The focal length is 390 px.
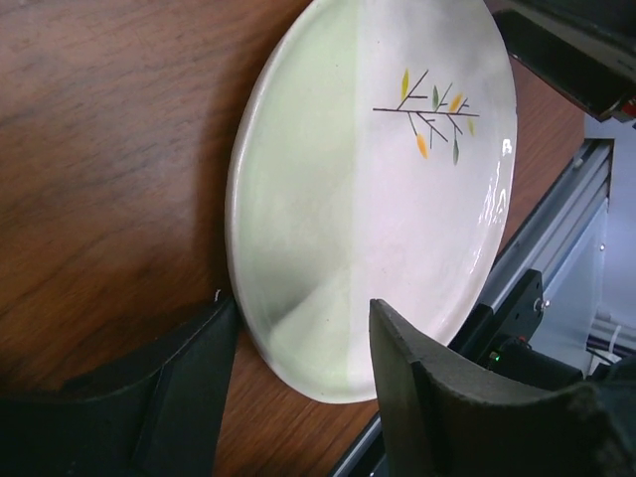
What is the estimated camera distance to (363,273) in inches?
7.30

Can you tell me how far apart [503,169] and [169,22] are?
0.213 m

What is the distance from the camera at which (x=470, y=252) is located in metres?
0.249

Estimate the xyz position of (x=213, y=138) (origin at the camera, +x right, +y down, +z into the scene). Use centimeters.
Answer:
(-3.8, -3.5, 13.0)

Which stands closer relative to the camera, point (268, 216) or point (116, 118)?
point (116, 118)

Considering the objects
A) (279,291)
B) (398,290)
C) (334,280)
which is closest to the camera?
(279,291)

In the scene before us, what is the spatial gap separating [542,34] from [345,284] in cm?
17.1

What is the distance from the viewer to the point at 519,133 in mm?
281

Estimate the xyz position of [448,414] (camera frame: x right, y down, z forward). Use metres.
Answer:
(0.019, 0.026, 0.058)

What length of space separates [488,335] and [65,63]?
317mm

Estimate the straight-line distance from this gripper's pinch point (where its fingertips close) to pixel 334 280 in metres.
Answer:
0.029

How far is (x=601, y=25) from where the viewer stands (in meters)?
0.115

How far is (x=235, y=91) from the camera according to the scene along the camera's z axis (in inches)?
5.18

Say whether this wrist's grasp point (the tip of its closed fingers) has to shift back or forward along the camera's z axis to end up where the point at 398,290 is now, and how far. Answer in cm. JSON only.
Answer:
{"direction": "forward", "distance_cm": 5.9}

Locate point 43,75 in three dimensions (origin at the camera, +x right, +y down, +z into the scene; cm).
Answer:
(-7.1, -4.2, 9.7)

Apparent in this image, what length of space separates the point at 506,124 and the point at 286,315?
7.22 inches

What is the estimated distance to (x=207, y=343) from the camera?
0.105 m

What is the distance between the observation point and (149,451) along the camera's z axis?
2.77 inches

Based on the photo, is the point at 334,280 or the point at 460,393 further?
the point at 334,280

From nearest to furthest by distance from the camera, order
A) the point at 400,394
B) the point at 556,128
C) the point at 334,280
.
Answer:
the point at 400,394 < the point at 334,280 < the point at 556,128

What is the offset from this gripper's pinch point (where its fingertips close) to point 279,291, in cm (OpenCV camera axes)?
(-1.0, -0.5, 0.6)

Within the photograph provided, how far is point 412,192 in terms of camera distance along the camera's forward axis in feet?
0.647

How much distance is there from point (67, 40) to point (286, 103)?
6.6 centimetres

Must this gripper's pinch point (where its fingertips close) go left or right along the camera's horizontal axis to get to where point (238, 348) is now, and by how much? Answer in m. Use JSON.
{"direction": "left", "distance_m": 0.027}

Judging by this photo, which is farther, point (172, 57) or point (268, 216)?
point (268, 216)

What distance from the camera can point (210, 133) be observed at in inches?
5.09

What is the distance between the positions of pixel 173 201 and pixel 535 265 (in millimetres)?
346
